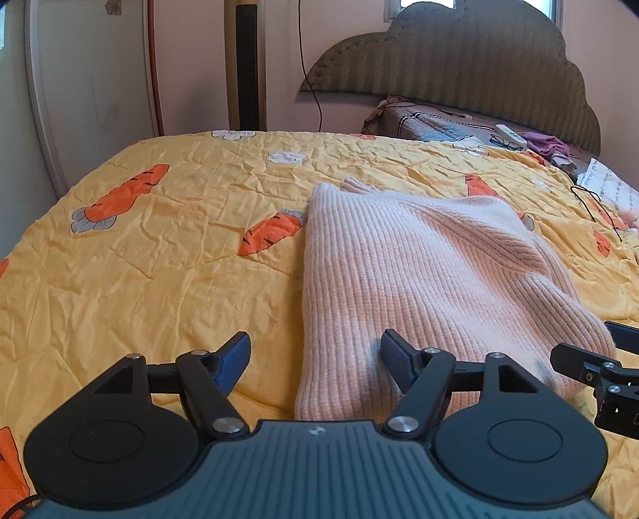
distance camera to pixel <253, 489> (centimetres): 4.0
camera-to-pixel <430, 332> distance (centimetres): 15.4
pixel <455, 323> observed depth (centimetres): 15.9
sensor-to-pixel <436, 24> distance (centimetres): 96.3
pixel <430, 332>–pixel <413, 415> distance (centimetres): 10.1
